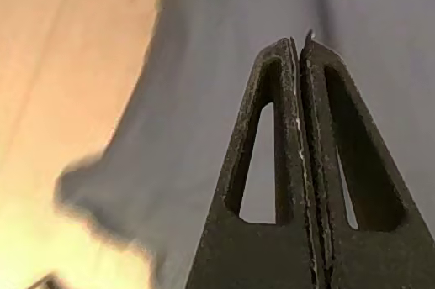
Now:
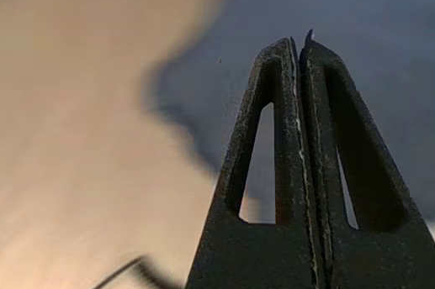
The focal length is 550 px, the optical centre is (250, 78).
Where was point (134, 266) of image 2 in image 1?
[43, 284]
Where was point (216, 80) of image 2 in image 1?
[117, 207]
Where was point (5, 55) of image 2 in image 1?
out of view
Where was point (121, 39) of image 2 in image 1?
[37, 54]
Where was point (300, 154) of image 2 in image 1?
on the gripper
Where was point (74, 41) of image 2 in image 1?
out of view
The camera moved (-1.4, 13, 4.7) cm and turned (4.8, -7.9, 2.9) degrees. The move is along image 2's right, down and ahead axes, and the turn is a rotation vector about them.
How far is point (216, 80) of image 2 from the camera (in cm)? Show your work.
Match in image 1: (117, 207)
Lens distortion: small
Without the rotation = (117, 207) rotated by (-4.8, 7.9, -2.9) degrees = (201, 258)
Shift in y = 258 - 80 = 178 px
Pixels from centre = 258 - 78 = 180 px
Depth = (focal length * move down - pixels from centre * move ahead) / shift = (550 * 13 - 180 * 4.7) / 178 = (7150 - 846) / 178 = 6304 / 178 = 35.4 cm
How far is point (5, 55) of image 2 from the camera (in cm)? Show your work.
Match in image 1: out of view, so can't triangulate
Estimated depth ~ 100.2 cm
